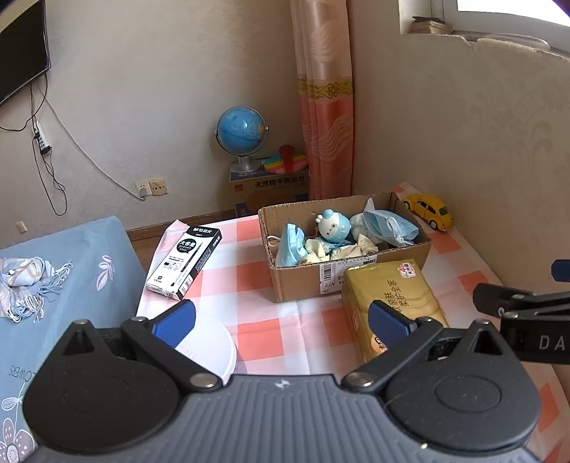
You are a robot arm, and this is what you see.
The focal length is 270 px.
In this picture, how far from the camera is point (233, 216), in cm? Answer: about 141.7 centimetres
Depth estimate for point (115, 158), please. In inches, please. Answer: about 43.9 inches
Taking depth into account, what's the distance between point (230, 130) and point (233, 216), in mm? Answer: about 537 millimetres
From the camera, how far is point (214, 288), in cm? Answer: about 39.0 centimetres
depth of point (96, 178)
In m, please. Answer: about 1.144 metres
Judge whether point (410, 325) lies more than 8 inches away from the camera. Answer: no
